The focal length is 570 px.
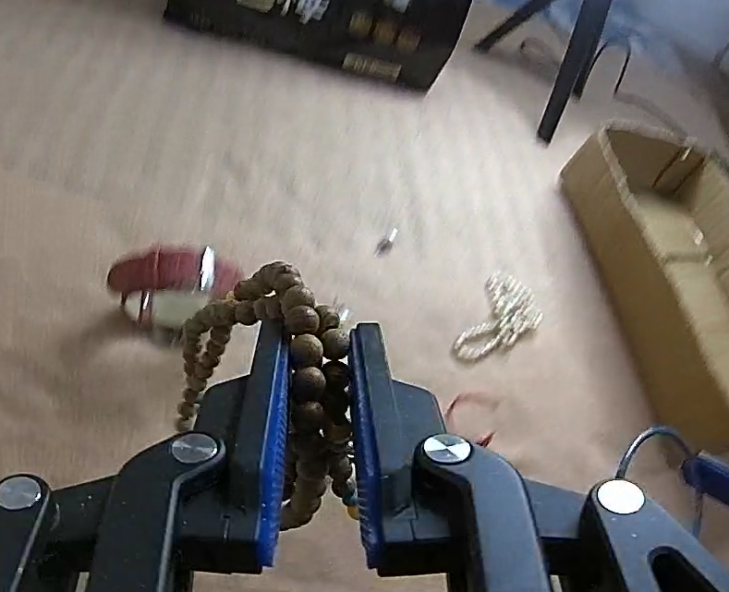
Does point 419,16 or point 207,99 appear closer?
point 207,99

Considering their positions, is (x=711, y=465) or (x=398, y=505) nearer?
(x=398, y=505)

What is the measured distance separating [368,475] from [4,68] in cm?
38.1

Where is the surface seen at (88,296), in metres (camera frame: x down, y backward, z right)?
(0.004, -0.264, -0.138)

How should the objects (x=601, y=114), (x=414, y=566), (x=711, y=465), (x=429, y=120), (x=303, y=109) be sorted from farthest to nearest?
(x=601, y=114)
(x=429, y=120)
(x=303, y=109)
(x=711, y=465)
(x=414, y=566)

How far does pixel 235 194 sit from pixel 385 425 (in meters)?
0.267

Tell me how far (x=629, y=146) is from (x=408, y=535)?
44.4 centimetres

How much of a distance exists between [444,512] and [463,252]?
0.996 feet

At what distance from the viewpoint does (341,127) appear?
394 millimetres

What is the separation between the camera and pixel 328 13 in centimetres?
39.5

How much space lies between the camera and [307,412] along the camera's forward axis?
0.115 meters

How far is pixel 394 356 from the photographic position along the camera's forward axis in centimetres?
31.0

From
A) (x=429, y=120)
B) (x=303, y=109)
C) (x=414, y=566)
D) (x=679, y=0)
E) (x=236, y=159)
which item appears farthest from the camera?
(x=679, y=0)

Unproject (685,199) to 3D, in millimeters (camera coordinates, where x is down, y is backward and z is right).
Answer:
(-80, -485, 313)

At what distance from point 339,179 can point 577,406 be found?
0.697 feet

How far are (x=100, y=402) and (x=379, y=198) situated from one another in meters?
0.217

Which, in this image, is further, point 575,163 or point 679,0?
point 679,0

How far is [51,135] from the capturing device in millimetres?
301

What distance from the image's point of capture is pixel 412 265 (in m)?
0.349

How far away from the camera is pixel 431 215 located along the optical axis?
37.8 cm

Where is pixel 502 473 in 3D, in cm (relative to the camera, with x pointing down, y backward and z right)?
(2.6, -7.7, 2.0)

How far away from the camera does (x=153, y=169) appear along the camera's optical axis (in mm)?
317

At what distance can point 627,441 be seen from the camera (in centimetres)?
33.2
